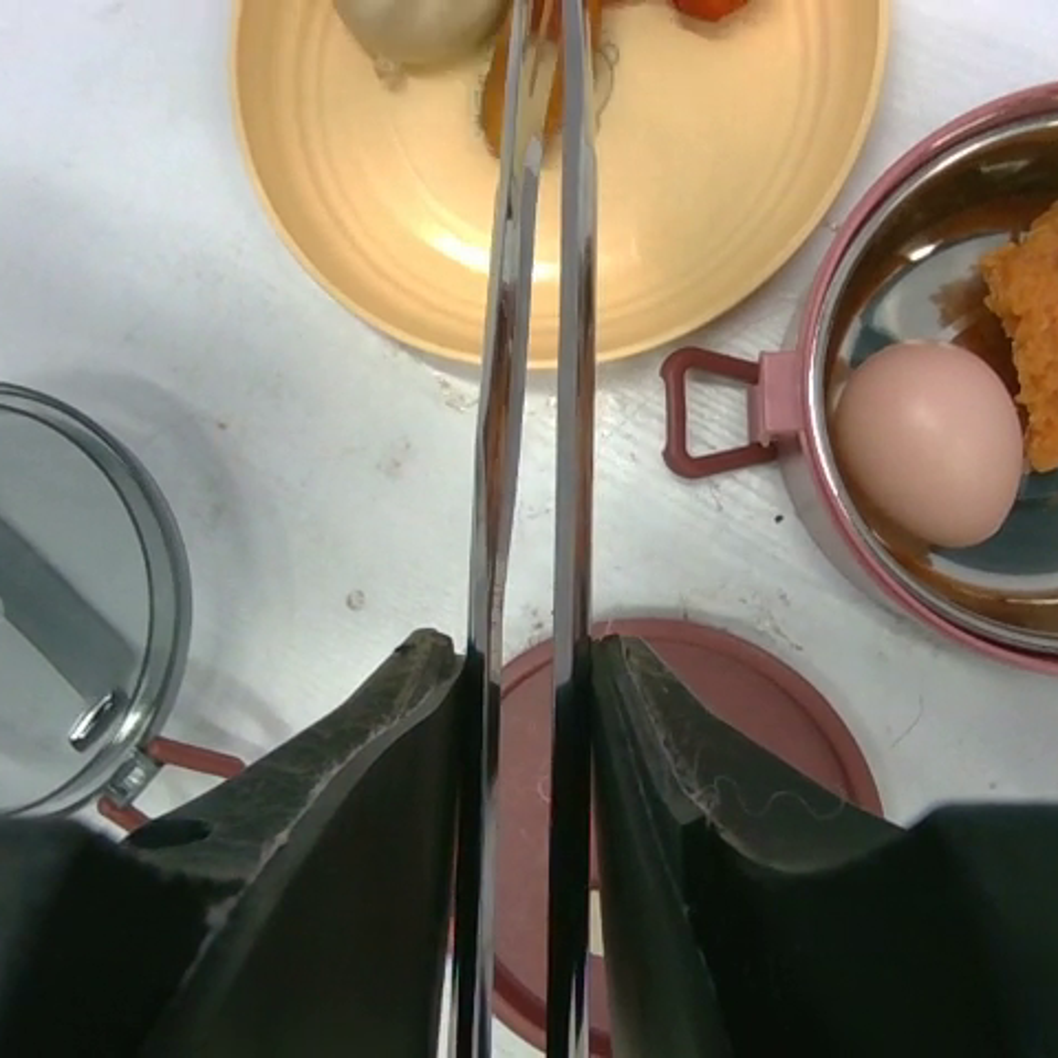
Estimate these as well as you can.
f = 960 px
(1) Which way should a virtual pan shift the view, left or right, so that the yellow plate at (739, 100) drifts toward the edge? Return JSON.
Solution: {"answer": "left"}
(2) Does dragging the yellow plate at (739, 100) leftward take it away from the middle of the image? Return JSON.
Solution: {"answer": "no"}
